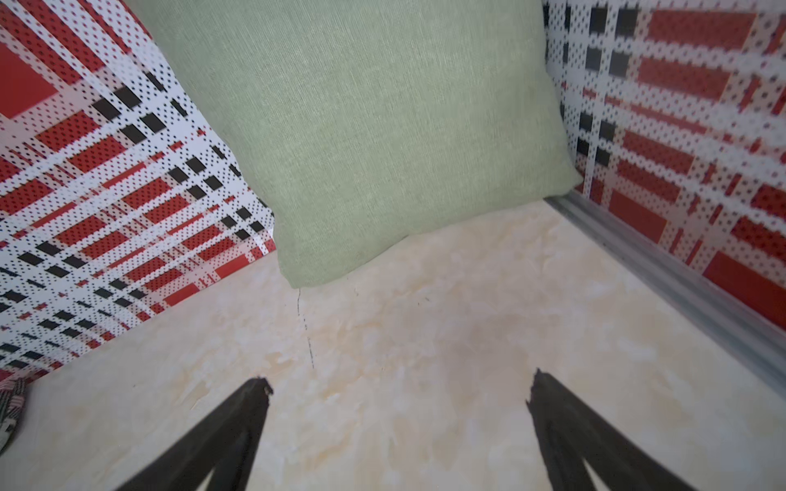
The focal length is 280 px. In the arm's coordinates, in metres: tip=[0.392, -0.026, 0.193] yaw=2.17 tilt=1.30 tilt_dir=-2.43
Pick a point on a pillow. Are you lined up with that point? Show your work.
Pillow: at (380, 109)
Where the gripper would land if it went straight down: (480, 485)
Gap right in the image ≈ -0.015 m
Gap up in the image ≈ 0.244 m
Image right, in the arm's axes = (cos(yaw), sin(yaw)) = (cos(2.17), sin(2.17)) = (-0.564, 0.826)
Image up, in the arm's axes = (-sin(yaw), cos(yaw)) = (-0.826, -0.564)
Move = gap right × image right + gap up × image up = -0.015 × (-0.564, 0.826) + 0.244 × (-0.826, -0.564) = (-0.193, -0.150) m
Goal = tip + move = (0.392, -0.026) + (-0.193, -0.150) = (0.199, -0.176) m
Length of the move = √((-0.193)² + (-0.150)²) = 0.244 m
Lined up (within 0.02 m)? 0.244 ≥ 0.02, so no
